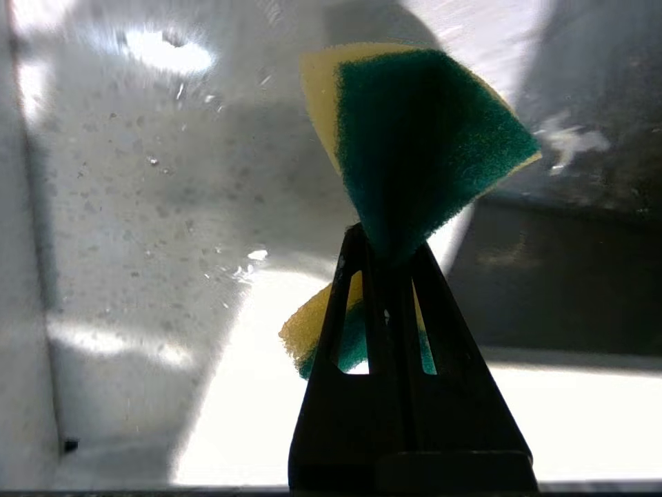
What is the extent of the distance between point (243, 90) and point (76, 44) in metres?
0.043

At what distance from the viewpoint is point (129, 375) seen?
0.176 metres

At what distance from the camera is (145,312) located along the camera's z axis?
0.534 ft

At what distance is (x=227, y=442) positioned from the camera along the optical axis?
0.205 m

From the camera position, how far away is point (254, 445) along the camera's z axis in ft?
0.687

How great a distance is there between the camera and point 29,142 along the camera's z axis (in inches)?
4.99

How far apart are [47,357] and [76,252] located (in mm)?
46

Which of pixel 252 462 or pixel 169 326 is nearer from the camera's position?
pixel 169 326

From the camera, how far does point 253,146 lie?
0.460 ft

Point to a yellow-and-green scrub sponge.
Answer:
(418, 137)

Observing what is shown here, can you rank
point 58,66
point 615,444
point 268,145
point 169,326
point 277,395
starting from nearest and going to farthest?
1. point 58,66
2. point 268,145
3. point 169,326
4. point 277,395
5. point 615,444

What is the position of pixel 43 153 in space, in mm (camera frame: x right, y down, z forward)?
(-81, -27, 129)

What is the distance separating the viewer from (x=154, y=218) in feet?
0.475

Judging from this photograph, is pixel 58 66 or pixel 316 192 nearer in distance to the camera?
pixel 58 66

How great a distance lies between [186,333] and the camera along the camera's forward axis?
6.73 inches

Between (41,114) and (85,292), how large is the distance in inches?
2.34

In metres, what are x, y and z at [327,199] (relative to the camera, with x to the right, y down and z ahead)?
(-0.001, -0.017, 0.155)

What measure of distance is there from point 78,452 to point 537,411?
23.1 cm
